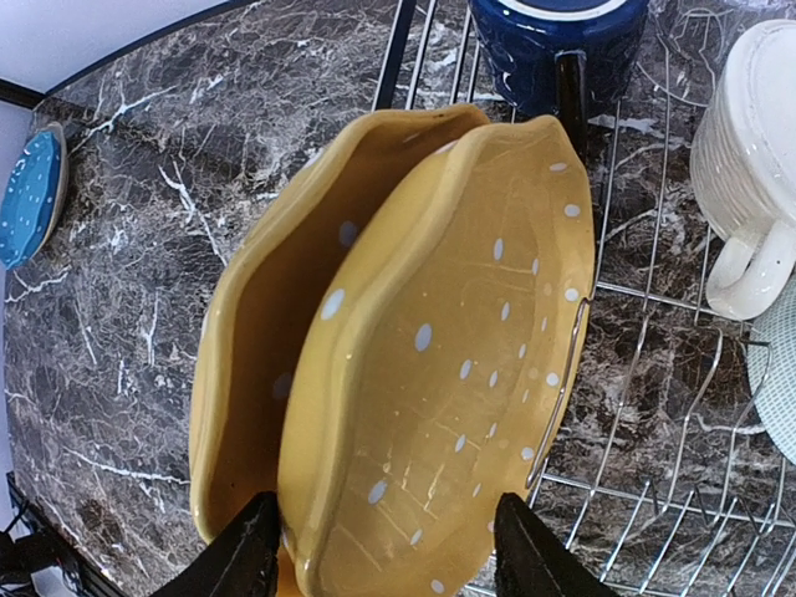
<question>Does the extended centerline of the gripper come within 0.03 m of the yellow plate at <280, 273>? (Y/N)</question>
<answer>N.</answer>
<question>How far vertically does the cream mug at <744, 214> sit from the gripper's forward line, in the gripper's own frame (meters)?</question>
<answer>Up 0.062 m.</answer>
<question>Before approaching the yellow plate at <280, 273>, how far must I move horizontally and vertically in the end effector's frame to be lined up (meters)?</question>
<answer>Left 0.022 m, up 0.055 m.</answer>
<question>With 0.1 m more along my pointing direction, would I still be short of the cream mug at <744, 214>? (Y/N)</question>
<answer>N.</answer>
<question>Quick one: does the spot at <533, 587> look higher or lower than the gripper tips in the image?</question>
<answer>Lower.</answer>
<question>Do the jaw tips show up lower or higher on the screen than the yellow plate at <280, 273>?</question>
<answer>Lower.</answer>
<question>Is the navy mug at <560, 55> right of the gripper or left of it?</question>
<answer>Right.</answer>
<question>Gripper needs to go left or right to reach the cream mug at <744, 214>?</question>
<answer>Right.</answer>
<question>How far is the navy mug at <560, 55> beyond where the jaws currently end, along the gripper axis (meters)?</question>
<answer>0.110 m.</answer>
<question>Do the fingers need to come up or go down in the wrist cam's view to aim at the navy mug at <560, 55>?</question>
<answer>Up.</answer>
